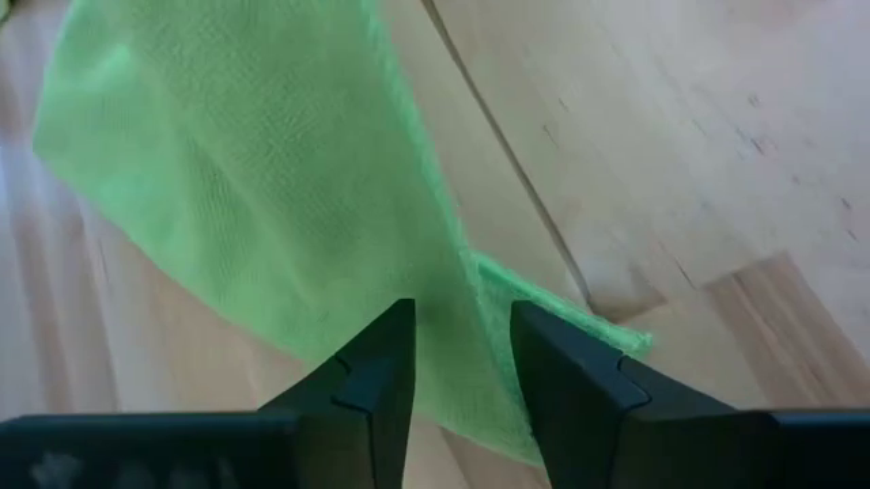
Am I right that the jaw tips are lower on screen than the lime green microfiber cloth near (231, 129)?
yes
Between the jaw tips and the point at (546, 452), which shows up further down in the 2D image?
the point at (546, 452)
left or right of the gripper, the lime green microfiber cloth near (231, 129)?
left
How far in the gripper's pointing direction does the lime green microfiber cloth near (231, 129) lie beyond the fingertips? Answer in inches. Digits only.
1.9
